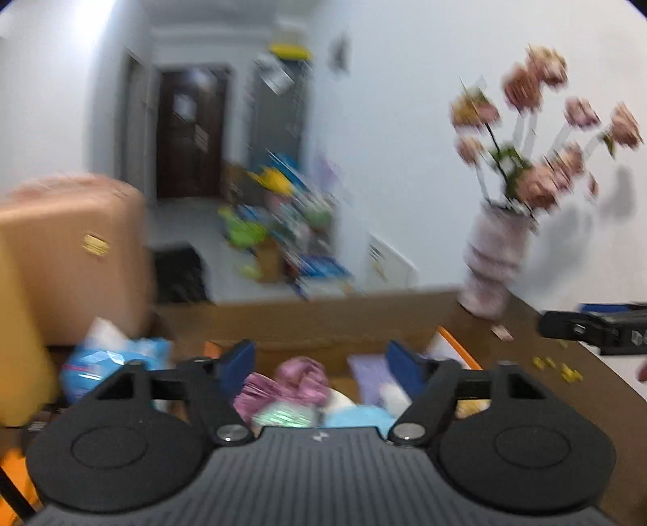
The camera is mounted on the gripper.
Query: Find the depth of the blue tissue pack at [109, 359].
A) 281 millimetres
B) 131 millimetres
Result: A
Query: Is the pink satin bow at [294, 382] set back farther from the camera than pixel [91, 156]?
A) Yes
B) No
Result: B
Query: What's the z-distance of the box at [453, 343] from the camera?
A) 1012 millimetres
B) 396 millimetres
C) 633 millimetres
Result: B
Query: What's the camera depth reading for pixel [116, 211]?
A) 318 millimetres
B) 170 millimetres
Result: A
